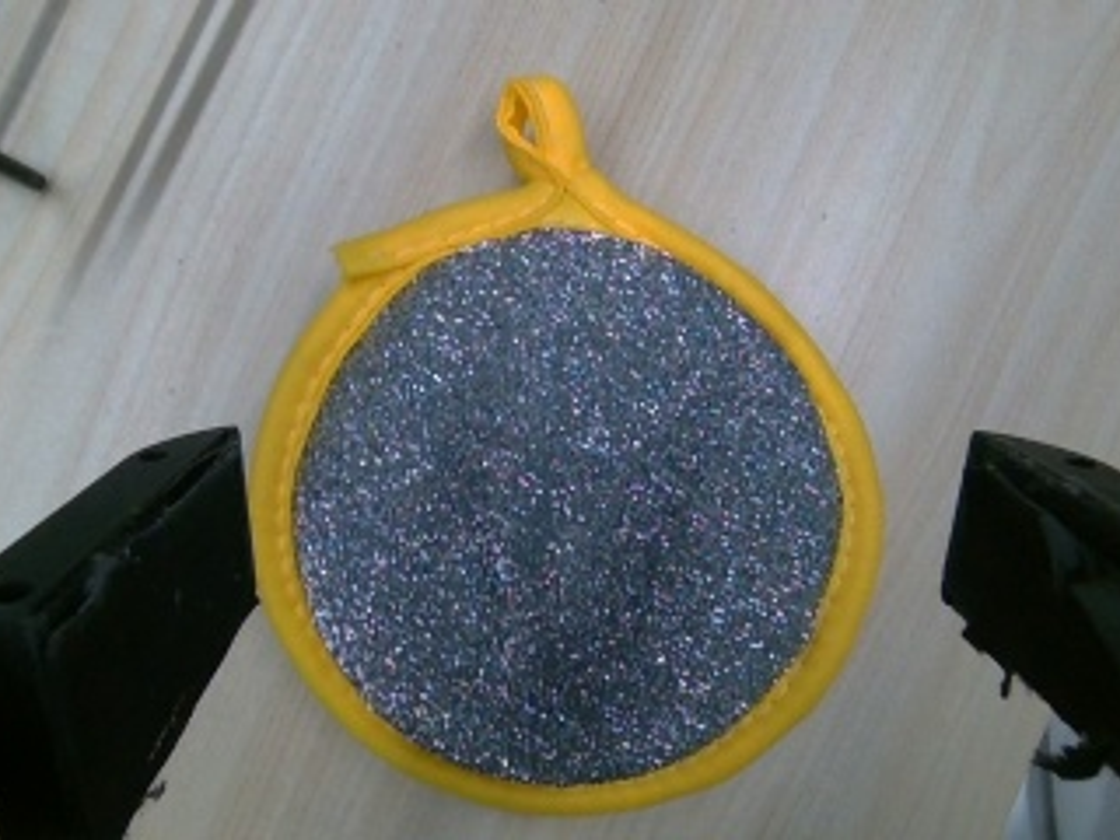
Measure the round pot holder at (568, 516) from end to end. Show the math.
Physical span ≈ 12.2 cm
Endpoints: (340, 291), (783, 734)
Apparent span = √((783 − 340)² + (734 − 291)²) = 626 px
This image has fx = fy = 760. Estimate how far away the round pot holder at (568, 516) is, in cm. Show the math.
Distance from the camera = focal length × physical span ÷ apparent span = 760 × 12.2 ÷ 626 = 14.8 cm
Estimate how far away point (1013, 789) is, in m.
0.173
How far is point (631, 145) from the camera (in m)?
0.171
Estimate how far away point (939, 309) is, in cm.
17.4
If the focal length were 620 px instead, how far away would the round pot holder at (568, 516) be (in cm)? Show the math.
Distance from the camera = focal length × physical span ÷ apparent span = 620 × 12.2 ÷ 626 = 12.1 cm
